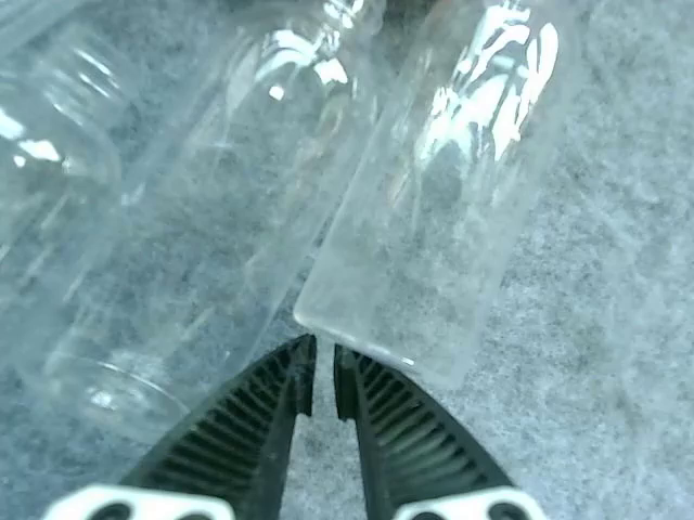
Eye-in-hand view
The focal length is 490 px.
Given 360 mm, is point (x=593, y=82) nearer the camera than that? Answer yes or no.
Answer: yes
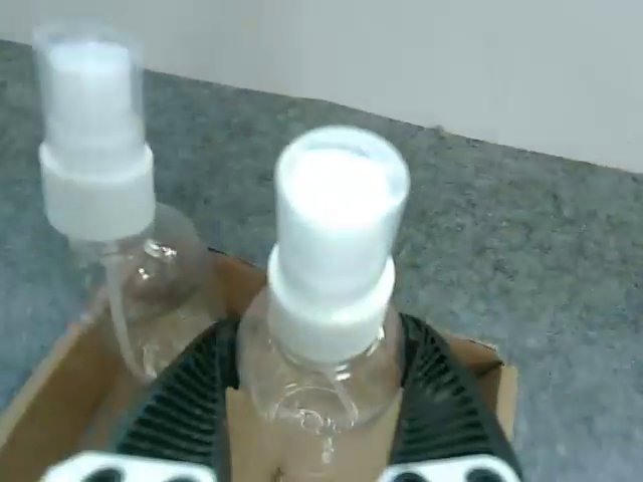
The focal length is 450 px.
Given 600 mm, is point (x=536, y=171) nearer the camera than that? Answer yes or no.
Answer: yes
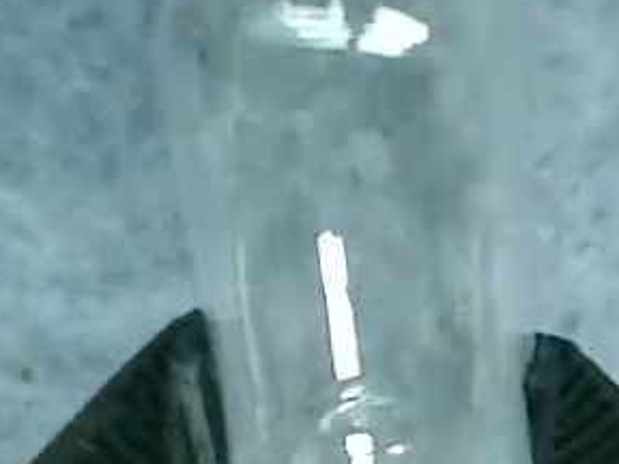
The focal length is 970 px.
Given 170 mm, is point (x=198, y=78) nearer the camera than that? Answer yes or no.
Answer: yes
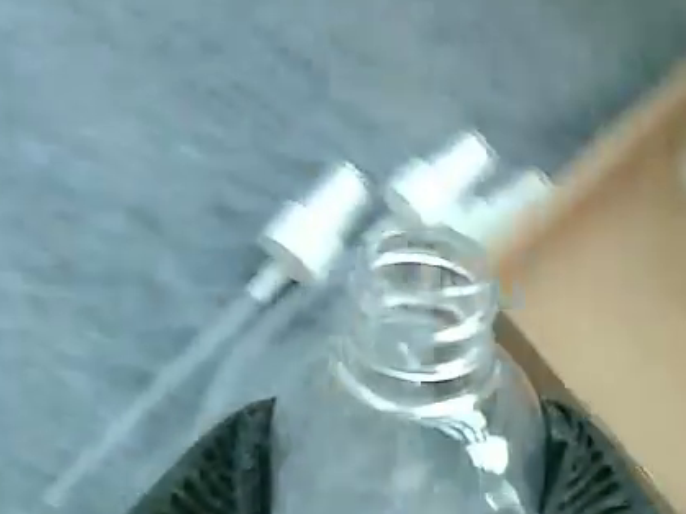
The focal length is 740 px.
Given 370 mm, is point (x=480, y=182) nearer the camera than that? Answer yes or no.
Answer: yes
